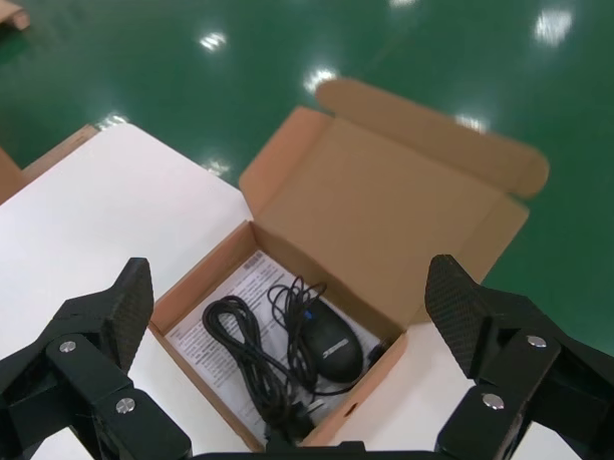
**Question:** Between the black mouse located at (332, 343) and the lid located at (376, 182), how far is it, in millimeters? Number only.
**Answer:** 187

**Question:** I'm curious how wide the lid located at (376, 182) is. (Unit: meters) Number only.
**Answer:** 0.278

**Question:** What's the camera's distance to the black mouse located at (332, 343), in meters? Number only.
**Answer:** 0.462

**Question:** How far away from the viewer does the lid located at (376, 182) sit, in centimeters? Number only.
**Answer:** 49.8

